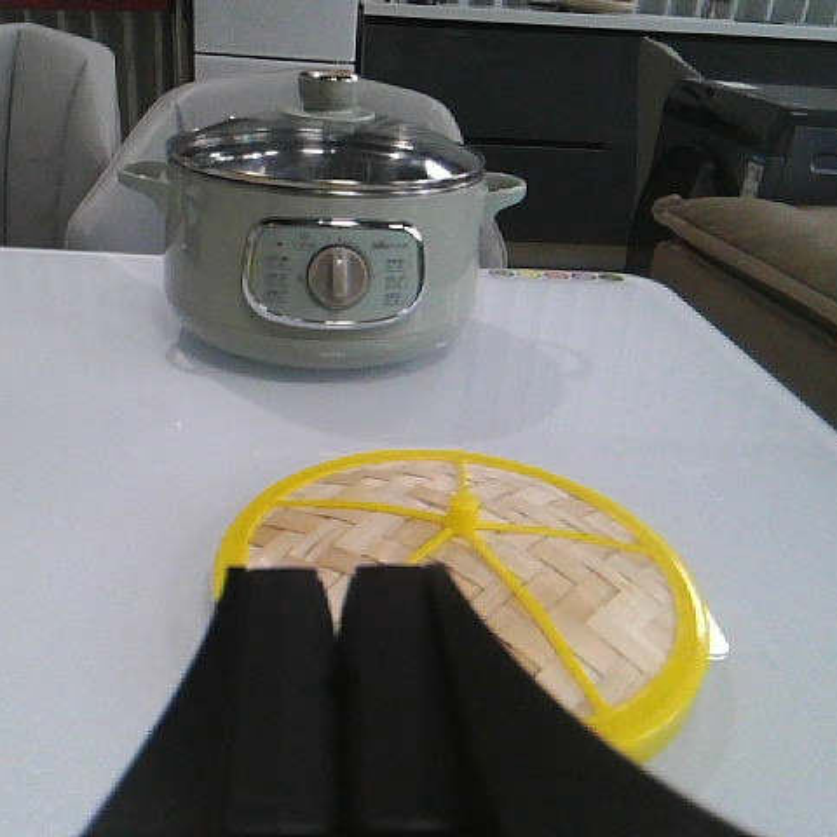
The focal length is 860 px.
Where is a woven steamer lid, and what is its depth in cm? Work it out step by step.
Location: (595, 605)
Edges: (270, 488), (706, 660)
Apparent span = sqrt((706 - 270)^2 + (660 - 488)^2) = 469 px
True span: about 21.6 cm
Depth = focal length * true span / apparent span = 860 * 21.6 / 469 = 39.6 cm
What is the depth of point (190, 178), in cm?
58.2
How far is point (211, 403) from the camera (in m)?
0.580
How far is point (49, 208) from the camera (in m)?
1.445
